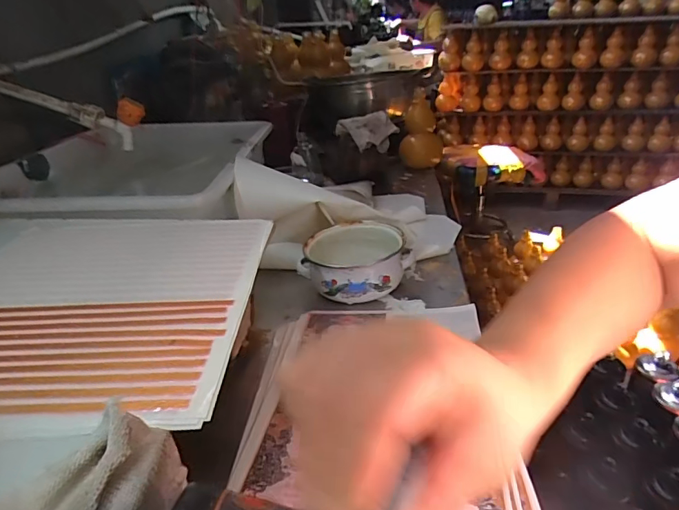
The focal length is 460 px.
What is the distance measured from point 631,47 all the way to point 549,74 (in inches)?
12.24

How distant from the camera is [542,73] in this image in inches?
78.95

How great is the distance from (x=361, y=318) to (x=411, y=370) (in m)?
0.411

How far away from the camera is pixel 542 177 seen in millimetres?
1764

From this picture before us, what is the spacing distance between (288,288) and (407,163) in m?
0.528

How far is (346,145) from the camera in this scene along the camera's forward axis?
3.050 ft

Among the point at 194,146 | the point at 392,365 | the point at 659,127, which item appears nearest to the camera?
the point at 392,365

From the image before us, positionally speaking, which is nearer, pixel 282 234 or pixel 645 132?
pixel 282 234

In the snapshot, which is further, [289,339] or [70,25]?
[70,25]

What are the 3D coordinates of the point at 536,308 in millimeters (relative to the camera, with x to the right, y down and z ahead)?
(128, 35, 296)

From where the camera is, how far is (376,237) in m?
0.660

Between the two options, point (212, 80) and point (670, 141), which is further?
point (670, 141)

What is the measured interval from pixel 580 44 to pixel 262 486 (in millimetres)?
2080

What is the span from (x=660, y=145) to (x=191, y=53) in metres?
1.973

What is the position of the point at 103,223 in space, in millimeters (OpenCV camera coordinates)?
(-273, -37, 545)

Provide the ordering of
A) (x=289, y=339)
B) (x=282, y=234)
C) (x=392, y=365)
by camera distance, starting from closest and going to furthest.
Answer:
(x=392, y=365)
(x=289, y=339)
(x=282, y=234)

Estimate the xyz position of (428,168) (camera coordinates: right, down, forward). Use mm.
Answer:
(203, -196, 1049)

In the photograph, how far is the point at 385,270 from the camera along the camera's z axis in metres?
0.578

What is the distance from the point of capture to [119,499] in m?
0.204

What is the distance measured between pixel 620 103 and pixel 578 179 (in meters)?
0.371

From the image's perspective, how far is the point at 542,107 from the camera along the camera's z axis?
82.41 inches

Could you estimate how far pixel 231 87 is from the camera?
130.2cm

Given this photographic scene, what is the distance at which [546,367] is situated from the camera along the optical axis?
23.6 centimetres
